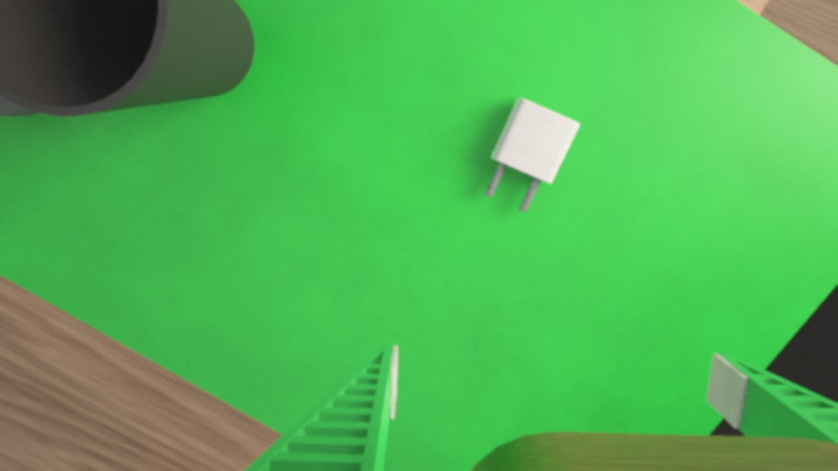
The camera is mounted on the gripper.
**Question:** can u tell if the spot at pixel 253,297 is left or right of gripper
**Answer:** Left

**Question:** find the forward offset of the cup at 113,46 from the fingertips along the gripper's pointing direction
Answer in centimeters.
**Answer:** 8.8 cm

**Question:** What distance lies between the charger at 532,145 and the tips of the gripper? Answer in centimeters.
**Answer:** 11.9 cm

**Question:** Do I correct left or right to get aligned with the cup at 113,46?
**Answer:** Left

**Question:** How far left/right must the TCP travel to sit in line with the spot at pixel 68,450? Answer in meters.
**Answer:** 0.261 m left

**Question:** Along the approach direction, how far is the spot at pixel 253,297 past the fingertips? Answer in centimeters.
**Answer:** 11.8 cm

